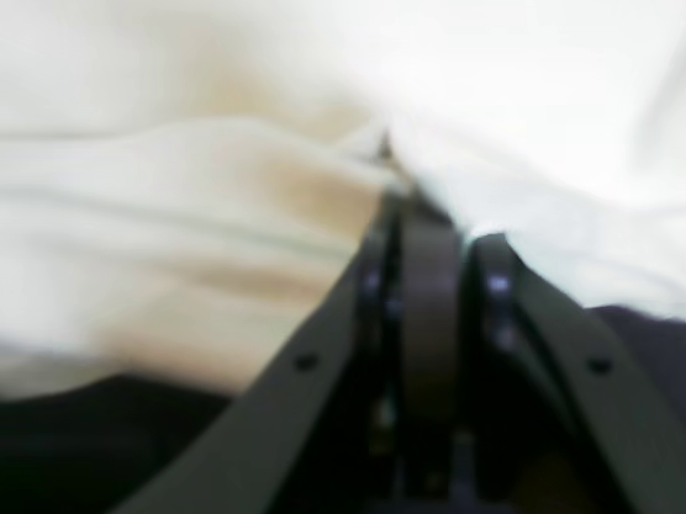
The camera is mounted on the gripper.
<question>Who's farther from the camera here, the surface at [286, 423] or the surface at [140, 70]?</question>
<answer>the surface at [140, 70]</answer>
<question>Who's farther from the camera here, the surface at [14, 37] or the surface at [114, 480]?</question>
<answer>the surface at [114, 480]</answer>
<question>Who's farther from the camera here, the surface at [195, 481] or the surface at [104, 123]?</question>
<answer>the surface at [104, 123]</answer>
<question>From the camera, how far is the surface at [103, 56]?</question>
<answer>161 mm</answer>
